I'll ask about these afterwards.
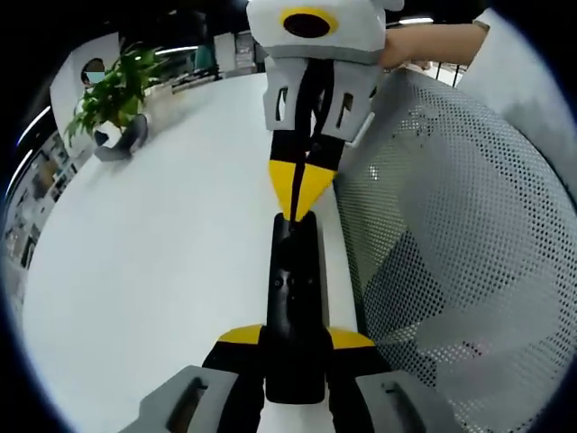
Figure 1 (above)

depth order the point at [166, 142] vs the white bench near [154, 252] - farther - the point at [166, 142]
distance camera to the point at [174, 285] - 5.6 inches
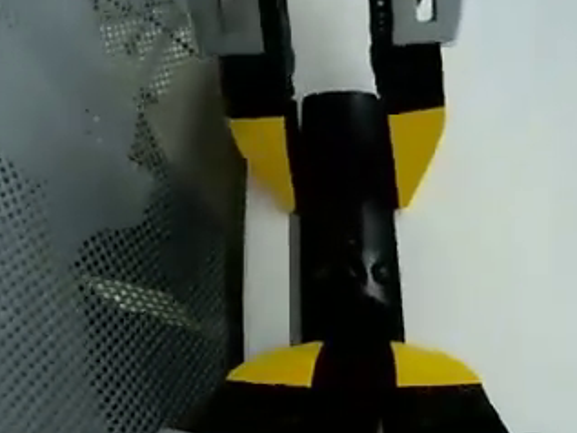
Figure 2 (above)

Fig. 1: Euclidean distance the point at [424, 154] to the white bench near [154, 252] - 11.1 inches
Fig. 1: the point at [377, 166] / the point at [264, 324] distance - 7.2 inches
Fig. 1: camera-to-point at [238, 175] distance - 8.9 inches
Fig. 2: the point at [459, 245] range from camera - 5.8 inches
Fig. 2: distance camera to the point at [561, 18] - 7.1 inches
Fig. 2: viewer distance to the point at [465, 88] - 6.8 inches
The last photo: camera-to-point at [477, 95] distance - 6.7 inches
